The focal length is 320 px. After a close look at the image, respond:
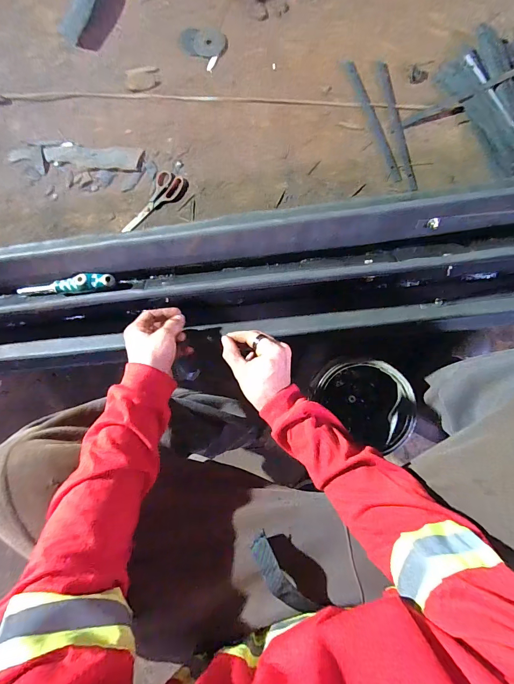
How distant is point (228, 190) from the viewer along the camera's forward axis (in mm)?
790

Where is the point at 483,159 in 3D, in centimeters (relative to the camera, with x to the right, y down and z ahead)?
(51.3, -41.5, 72.2)

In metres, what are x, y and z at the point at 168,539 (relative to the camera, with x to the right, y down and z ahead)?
(-0.108, 0.242, 0.390)

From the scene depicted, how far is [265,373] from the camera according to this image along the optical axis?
388mm

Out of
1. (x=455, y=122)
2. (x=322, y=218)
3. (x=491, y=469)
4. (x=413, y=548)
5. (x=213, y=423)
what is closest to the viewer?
(x=413, y=548)

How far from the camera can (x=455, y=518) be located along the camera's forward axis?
30.1 cm

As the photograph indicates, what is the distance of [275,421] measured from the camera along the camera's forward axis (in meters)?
0.390

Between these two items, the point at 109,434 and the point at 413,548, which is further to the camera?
the point at 109,434

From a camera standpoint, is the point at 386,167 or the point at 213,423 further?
the point at 386,167

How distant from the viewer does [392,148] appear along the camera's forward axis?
767 mm

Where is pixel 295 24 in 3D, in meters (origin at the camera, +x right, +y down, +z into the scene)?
(0.099, -0.814, 0.818)

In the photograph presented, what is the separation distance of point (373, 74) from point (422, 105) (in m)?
0.151

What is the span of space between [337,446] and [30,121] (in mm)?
1119

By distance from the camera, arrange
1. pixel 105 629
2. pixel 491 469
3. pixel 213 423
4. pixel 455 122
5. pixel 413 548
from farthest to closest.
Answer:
pixel 455 122, pixel 213 423, pixel 491 469, pixel 413 548, pixel 105 629

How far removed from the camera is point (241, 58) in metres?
0.824

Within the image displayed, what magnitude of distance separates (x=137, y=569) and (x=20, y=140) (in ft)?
3.529

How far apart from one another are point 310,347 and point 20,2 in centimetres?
127.8

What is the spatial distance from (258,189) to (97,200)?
43.3 centimetres

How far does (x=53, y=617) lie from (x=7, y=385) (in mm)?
762

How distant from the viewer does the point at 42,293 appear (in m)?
0.543

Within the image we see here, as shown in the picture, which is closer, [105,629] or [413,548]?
[105,629]

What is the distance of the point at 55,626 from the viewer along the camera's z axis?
239 mm

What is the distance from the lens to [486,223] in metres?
0.454
